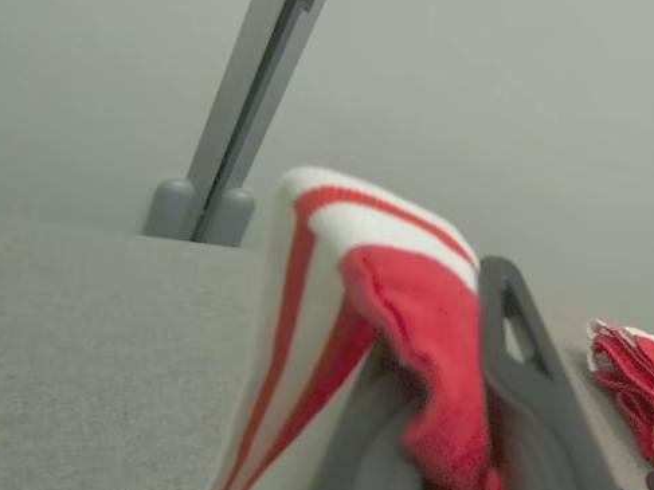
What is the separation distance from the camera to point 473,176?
842 millimetres

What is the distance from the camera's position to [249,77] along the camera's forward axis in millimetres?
703

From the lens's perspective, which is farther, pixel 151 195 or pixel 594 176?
pixel 594 176

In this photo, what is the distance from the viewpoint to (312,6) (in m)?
0.66

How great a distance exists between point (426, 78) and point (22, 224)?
1.445 ft

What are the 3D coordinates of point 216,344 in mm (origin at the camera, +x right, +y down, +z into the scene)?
(-63, 60, 421)

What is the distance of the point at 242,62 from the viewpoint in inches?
27.11

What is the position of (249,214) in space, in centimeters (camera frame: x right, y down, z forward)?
(-8.5, -3.6, 80.2)

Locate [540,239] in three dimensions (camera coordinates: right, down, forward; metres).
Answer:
(0.317, -0.007, 0.945)

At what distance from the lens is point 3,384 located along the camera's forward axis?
1.154 feet

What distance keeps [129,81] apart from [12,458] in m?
0.44

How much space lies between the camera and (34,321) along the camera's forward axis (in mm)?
392

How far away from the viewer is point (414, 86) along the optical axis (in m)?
0.74

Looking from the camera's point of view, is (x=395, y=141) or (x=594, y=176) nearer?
(x=395, y=141)

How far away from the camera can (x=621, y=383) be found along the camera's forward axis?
1.670 feet

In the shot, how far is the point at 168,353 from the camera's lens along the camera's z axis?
403 millimetres

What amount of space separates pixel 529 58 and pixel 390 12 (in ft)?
0.60

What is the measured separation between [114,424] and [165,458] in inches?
1.20

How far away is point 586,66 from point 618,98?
81 mm

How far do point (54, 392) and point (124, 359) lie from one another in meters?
0.04
